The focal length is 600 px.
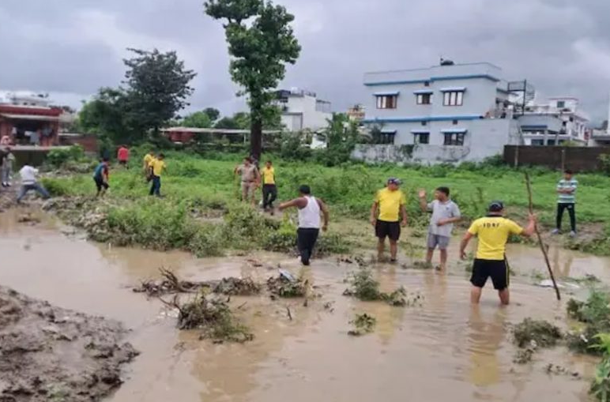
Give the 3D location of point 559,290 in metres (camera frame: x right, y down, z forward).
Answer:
(4.07, 1.43, 9.71)

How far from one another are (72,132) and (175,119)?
57.5 ft

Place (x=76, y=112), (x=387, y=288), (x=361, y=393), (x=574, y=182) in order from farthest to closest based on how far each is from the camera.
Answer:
(x=76, y=112)
(x=574, y=182)
(x=387, y=288)
(x=361, y=393)

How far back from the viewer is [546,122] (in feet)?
162

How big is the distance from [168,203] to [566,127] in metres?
53.6

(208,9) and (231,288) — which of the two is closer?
(231,288)

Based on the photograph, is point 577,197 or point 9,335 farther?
point 577,197

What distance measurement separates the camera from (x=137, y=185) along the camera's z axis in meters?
21.4

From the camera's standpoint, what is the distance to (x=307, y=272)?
10.3 meters

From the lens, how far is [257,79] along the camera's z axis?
29968mm

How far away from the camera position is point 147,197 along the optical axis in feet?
58.6

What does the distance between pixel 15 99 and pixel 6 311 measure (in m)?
70.2

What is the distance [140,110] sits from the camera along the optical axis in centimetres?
4238

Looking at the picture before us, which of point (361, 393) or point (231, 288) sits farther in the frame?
point (231, 288)

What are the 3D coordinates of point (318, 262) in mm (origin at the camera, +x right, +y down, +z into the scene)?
(241, 1141, 11166)

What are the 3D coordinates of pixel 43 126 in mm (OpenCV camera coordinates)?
(-18545, -5275, 42518)

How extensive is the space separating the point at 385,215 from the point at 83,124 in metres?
39.9

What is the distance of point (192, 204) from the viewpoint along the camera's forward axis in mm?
18081

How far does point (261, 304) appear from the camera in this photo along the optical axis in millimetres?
8099

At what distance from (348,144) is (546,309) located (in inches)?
1353

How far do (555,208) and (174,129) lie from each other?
43.6m

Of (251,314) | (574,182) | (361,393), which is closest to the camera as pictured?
(361,393)

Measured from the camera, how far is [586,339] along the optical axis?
21.5 feet
